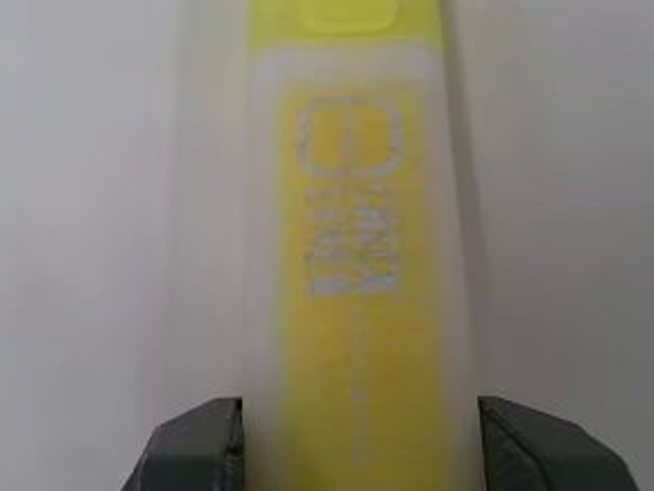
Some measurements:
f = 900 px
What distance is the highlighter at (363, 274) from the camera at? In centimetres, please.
9.3
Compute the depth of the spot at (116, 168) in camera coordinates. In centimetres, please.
12.7
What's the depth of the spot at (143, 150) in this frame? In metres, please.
0.129
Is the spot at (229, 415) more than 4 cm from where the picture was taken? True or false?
true
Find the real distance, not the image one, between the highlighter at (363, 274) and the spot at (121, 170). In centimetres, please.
4.9
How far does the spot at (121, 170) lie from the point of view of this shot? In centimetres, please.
12.7
